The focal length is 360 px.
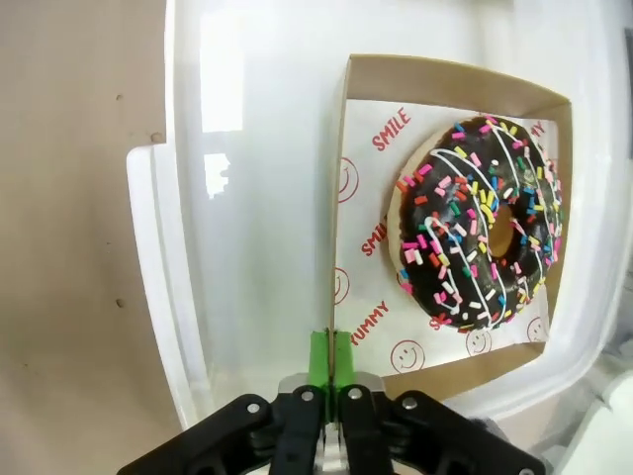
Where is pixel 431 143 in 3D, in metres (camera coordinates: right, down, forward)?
(0.043, -0.037, 0.125)

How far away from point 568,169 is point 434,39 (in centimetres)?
9.2

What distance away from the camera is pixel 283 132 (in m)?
0.142

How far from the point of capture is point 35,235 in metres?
0.136

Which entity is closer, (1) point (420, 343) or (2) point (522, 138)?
(2) point (522, 138)

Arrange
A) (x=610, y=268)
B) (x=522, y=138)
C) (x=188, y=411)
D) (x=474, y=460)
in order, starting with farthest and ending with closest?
(x=610, y=268) → (x=188, y=411) → (x=522, y=138) → (x=474, y=460)

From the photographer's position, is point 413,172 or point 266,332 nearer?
point 413,172

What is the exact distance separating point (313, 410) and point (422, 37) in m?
0.159

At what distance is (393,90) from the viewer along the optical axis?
13.2 cm

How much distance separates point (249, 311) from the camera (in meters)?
0.162

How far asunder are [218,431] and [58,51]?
169mm

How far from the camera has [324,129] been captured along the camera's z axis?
0.144 meters

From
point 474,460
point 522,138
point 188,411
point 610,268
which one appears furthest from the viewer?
point 610,268

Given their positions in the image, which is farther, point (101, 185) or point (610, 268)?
point (610, 268)

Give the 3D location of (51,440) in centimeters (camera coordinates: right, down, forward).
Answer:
(-18.0, 13.3, 16.7)

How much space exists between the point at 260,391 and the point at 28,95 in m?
0.191

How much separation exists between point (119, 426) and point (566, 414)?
15.60 inches

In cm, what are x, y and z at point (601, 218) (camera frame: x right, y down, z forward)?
(20.3, -1.9, 19.7)

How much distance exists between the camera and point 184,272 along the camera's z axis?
131mm

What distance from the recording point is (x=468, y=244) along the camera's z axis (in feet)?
0.395

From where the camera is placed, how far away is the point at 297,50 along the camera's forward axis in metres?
0.134

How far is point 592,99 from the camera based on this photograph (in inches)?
6.71
